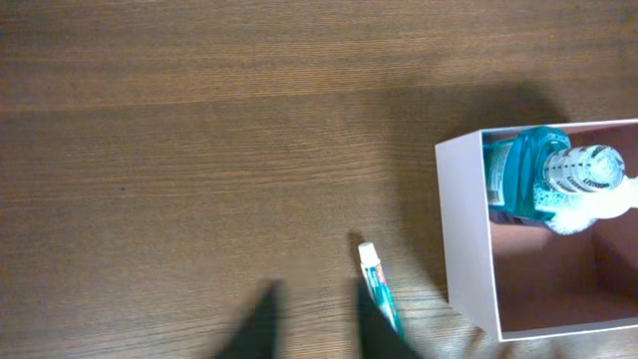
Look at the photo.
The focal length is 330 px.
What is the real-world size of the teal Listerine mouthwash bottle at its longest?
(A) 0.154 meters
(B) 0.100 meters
(B) 0.100 meters
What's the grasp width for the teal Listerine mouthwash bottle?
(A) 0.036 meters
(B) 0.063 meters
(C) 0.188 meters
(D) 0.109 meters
(B) 0.063 meters
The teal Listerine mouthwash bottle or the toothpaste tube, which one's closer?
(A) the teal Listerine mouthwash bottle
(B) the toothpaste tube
(A) the teal Listerine mouthwash bottle
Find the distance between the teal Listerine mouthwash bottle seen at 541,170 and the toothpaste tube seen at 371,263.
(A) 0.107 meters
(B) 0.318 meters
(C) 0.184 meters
(C) 0.184 meters
